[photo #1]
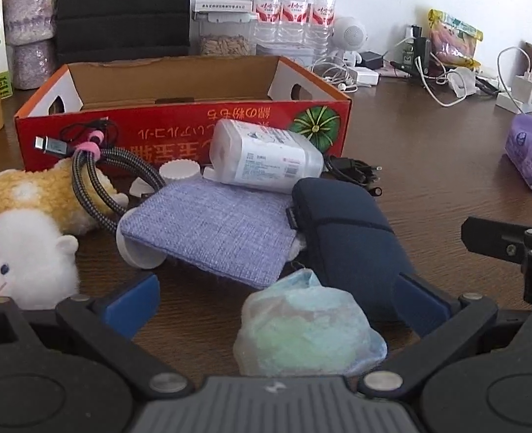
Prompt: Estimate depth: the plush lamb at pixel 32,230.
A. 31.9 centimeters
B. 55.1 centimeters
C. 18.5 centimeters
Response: C. 18.5 centimeters

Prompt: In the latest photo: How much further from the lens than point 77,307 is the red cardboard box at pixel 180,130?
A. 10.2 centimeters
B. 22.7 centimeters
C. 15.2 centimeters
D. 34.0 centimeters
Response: B. 22.7 centimeters

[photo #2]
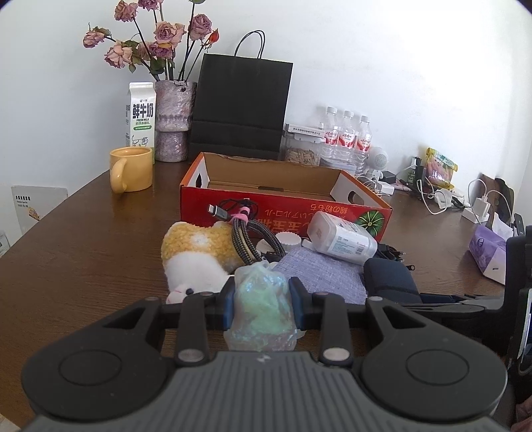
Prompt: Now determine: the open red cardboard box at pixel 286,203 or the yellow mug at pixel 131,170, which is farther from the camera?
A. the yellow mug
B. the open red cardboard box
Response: A. the yellow mug

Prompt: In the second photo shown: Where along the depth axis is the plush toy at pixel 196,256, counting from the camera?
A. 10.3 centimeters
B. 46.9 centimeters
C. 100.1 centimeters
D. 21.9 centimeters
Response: D. 21.9 centimeters

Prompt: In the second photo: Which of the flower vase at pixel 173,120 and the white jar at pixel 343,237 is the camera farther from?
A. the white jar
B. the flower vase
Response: B. the flower vase

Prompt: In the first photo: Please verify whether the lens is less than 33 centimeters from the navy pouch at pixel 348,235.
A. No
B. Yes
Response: B. Yes

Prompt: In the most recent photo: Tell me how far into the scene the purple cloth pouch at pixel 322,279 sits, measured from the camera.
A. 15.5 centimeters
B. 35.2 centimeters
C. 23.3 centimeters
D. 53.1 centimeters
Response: C. 23.3 centimeters

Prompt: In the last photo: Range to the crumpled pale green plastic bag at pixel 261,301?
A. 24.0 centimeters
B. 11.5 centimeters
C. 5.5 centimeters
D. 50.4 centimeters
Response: B. 11.5 centimeters

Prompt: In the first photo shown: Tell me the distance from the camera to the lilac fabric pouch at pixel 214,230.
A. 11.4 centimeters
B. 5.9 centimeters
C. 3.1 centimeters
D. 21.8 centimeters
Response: D. 21.8 centimeters

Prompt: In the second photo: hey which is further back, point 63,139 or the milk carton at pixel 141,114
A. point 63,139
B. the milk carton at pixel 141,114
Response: A. point 63,139

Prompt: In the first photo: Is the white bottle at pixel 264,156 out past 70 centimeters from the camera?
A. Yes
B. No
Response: B. No

